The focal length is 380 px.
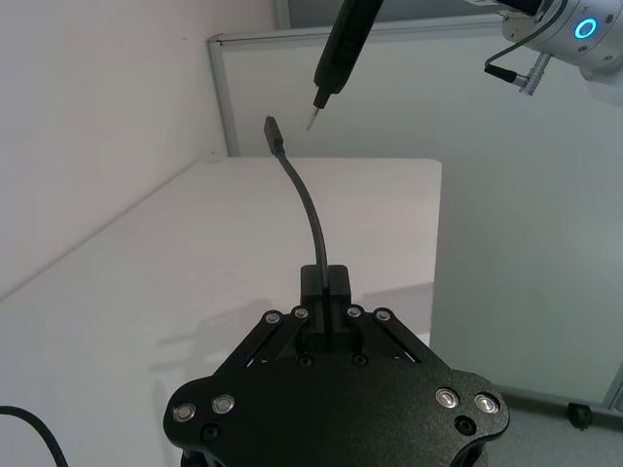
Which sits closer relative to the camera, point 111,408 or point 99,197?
point 111,408

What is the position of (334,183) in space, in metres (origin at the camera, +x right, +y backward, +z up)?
(0.045, -0.721, 0.097)

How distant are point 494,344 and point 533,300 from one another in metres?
0.19

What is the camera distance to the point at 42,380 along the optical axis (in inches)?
14.22

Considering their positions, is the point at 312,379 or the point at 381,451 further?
the point at 312,379

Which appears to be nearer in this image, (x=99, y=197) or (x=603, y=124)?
(x=99, y=197)

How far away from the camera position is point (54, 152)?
0.55 metres

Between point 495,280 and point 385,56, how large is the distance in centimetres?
63.8

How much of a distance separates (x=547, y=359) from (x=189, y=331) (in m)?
1.10

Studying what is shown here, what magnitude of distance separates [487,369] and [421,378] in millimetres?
1229

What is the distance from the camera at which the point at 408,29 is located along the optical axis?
0.78 m

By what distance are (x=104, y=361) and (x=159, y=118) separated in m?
0.55

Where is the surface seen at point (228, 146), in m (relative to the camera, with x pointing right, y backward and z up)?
(-0.228, -1.062, 0.246)

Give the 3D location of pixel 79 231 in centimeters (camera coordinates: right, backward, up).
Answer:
(-36.7, -60.3, 0.7)

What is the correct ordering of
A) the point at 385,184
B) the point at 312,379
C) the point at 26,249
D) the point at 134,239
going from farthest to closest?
1. the point at 385,184
2. the point at 134,239
3. the point at 26,249
4. the point at 312,379

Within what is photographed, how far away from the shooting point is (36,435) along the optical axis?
307 mm

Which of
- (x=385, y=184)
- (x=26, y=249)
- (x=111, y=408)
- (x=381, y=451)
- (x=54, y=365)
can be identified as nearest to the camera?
(x=381, y=451)

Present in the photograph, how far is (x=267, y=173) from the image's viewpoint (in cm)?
83.8

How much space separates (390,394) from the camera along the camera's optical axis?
11.0 cm

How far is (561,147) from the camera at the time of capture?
32.49 inches

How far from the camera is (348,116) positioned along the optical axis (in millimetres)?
909

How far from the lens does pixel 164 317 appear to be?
430 mm

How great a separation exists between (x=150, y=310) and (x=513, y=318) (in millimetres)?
986
